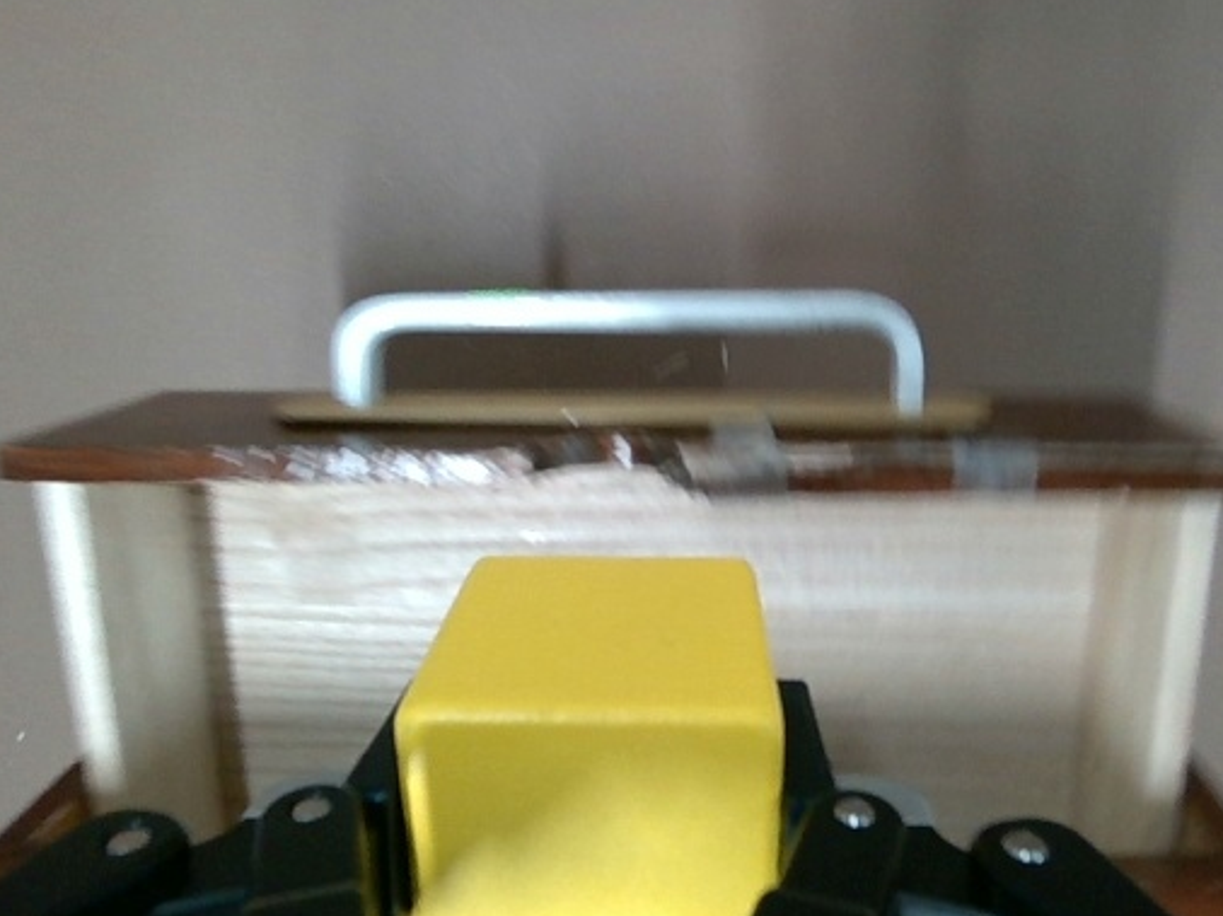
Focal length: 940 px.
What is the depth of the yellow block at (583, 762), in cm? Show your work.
Physical size ≈ 4.9 cm
Edges: (402, 762), (781, 762)
Size in the image = 781 - 402 = 379 px
Distance from the camera = focal length * physical size / size in the image = 940 * 4.9 / 379 = 12.2 cm
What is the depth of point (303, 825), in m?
0.112
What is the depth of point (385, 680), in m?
0.326
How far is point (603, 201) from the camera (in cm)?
40.5
